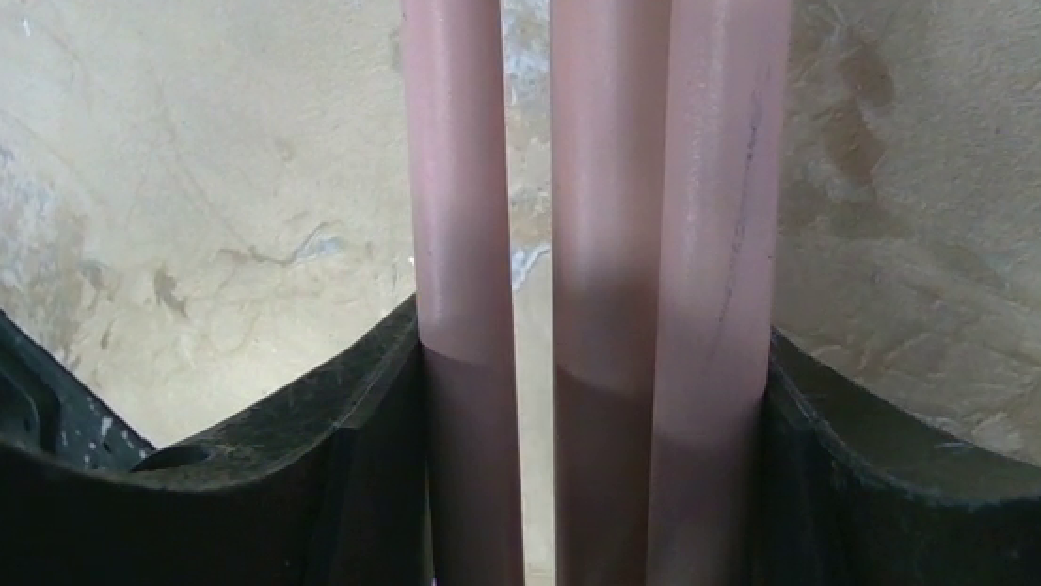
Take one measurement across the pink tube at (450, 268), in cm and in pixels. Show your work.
Actual size ≈ 1.2 cm
Edges: (417, 270), (509, 266)
Apparent size = sqrt((509 - 417)^2 + (270 - 266)^2) = 92 px
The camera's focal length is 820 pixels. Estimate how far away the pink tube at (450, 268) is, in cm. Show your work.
Distance = focal length * actual size / apparent size = 820 * 1.2 / 92 = 10.7 cm
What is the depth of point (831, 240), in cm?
15.4
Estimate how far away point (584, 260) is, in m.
0.103
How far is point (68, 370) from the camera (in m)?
0.356
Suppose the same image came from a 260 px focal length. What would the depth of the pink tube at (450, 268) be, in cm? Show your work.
Distance = focal length * actual size / apparent size = 260 * 1.2 / 92 = 3.4 cm
